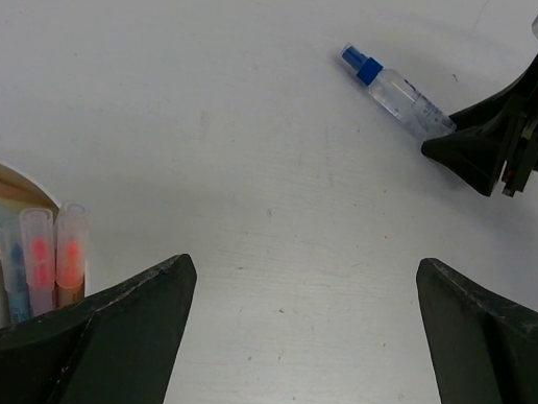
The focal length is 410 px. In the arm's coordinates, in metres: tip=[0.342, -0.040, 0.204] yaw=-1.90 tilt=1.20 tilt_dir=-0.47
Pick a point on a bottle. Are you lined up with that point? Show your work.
Bottle: pixel (390, 90)
Where the gripper would land, going straight down: (231, 305)
Error right in the image ≈ 0.132 m
Error up in the image ≈ 0.201 m
Image right, in the arm's axes = (cos(yaw), sin(yaw)) = (cos(-1.90), sin(-1.90)) = (-0.323, -0.946)
Image up, in the arm's axes = (-sin(yaw), cos(yaw)) = (0.946, -0.323)
Move = error right × image right + error up × image up = 0.132 × (-0.323, -0.946) + 0.201 × (0.946, -0.323) = (0.148, -0.190) m
New position = tip + move = (0.342, -0.040) + (0.148, -0.190) = (0.490, -0.230) m
Length of the move = √(0.148² + (-0.190)²) = 0.241 m
Lined up (within 0.02 m)? 0.241 ≥ 0.02, so no
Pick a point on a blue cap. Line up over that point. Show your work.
Blue cap: pixel (366, 67)
Where the gripper would land, going straight down: (231, 305)
Error right in the image ≈ 0.107 m
Error up in the image ≈ 0.219 m
Image right, in the arm's axes = (cos(yaw), sin(yaw)) = (cos(-1.90), sin(-1.90)) = (-0.323, -0.946)
Image up, in the arm's axes = (-sin(yaw), cos(yaw)) = (0.946, -0.323)
Move = error right × image right + error up × image up = 0.107 × (-0.323, -0.946) + 0.219 × (0.946, -0.323) = (0.173, -0.172) m
New position = tip + move = (0.342, -0.040) + (0.173, -0.172) = (0.515, -0.212) m
Length of the move = √(0.173² + (-0.172)²) = 0.244 m
Lined up before moving (within 0.02 m)? 0.244 ≥ 0.02, so no
